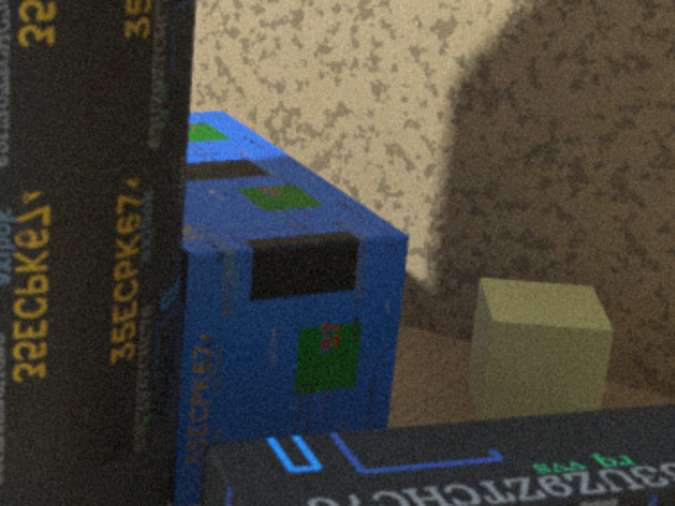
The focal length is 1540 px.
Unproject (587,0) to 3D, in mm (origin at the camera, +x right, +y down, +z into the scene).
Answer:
(76, -77, 478)

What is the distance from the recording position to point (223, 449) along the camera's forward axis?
0.358m

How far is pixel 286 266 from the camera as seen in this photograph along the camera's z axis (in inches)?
15.54

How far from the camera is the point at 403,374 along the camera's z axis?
1.640ft

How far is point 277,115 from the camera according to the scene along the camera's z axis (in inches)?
21.20

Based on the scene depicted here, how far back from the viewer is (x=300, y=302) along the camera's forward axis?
401 mm

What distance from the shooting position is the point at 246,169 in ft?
1.477

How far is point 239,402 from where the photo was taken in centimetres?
40.3

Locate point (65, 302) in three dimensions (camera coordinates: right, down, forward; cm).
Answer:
(-5.7, 1.0, 32.0)

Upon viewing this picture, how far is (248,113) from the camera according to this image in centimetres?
54.4

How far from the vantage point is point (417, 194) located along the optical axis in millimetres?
523
